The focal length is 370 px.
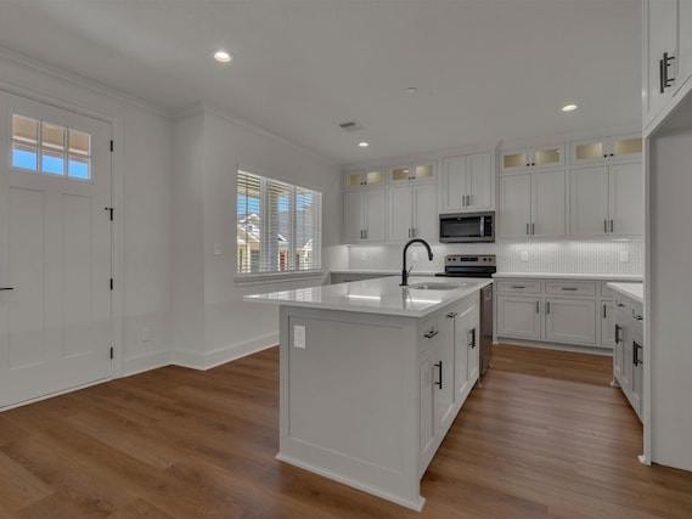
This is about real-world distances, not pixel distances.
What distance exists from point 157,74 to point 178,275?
1966 mm

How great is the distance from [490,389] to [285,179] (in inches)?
137

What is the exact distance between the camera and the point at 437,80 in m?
3.23

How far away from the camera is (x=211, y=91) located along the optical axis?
3.43m

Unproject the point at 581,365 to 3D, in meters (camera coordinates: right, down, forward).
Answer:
(2.52, 1.13, 3.94)

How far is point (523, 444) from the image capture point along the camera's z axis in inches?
89.7

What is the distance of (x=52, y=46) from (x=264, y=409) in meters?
3.14

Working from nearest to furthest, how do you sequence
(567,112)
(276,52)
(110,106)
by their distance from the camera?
(276,52)
(110,106)
(567,112)

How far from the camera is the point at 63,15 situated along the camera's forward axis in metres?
2.31

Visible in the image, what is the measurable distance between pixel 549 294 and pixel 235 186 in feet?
13.2

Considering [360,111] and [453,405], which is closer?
[453,405]

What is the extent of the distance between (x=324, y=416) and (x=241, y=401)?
1.25 metres

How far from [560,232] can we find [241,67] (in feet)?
14.0

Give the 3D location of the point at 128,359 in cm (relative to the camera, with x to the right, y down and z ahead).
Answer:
(-215, 99, 357)

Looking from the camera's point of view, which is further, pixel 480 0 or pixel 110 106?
pixel 110 106

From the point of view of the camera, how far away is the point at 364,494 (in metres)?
1.79

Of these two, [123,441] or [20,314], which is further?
[20,314]

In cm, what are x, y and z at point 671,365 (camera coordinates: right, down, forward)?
(179, 58, 204)

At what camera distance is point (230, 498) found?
1.75 meters

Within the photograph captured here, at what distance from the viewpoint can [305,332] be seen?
2014 mm

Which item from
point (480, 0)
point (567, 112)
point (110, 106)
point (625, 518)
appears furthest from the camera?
point (567, 112)

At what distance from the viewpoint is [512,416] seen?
268 cm

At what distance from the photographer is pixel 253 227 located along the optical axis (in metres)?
4.44
